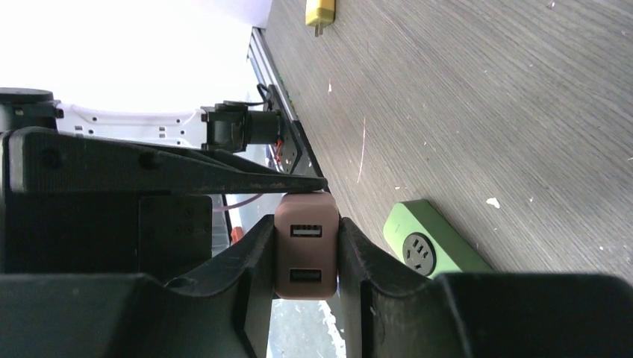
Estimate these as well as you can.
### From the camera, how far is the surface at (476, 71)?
Approximately 24.3 centimeters.

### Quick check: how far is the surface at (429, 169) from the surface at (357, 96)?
Approximately 14.2 centimeters.

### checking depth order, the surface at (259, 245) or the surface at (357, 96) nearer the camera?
The surface at (259, 245).

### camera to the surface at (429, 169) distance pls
Approximately 29.1 centimeters.

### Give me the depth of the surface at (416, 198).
Approximately 30.6 centimeters.

